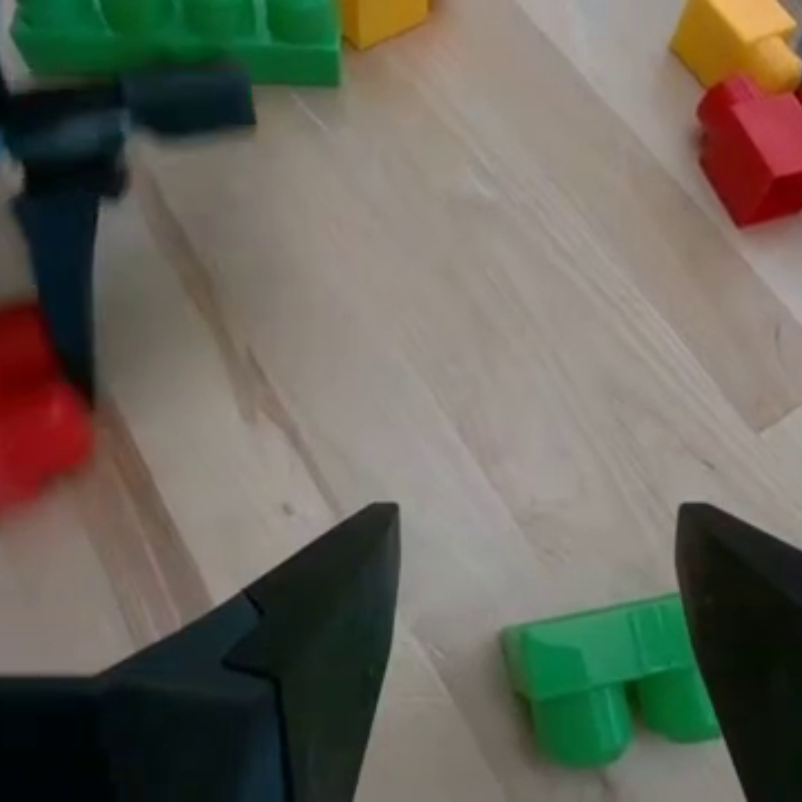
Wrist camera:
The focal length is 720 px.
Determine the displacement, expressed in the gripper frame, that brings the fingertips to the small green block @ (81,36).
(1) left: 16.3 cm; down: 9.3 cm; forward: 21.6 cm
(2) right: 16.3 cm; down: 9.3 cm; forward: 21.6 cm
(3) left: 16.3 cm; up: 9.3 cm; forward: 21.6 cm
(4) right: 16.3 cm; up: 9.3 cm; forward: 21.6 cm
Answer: (3)
